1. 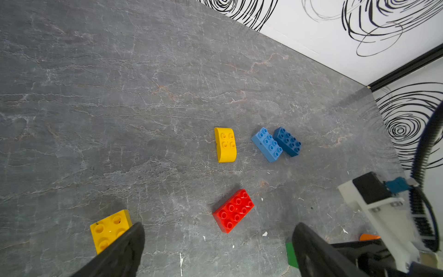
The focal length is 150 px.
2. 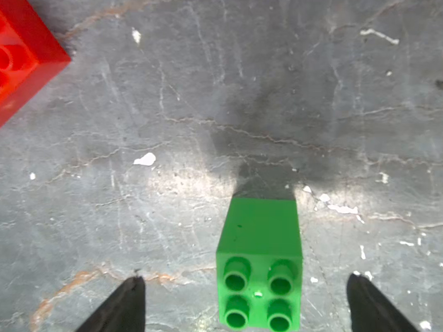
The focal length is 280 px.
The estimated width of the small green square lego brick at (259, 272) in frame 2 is 3 cm.
